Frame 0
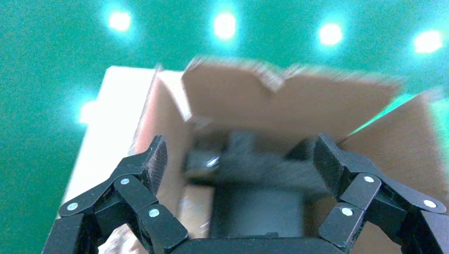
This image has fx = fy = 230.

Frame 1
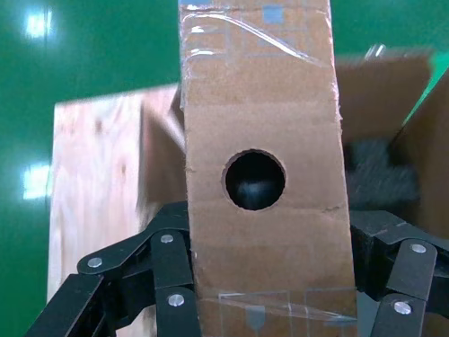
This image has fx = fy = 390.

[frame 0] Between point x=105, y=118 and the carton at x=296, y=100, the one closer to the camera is the carton at x=296, y=100.
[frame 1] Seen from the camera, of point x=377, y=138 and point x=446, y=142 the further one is point x=377, y=138.
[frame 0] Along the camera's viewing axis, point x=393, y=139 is 265 mm out.
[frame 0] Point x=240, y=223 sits 395 mm from the camera.
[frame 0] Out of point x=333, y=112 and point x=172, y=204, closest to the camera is point x=333, y=112.
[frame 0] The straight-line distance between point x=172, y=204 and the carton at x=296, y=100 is 227 mm.
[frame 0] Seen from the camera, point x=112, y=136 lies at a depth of 418 mm.
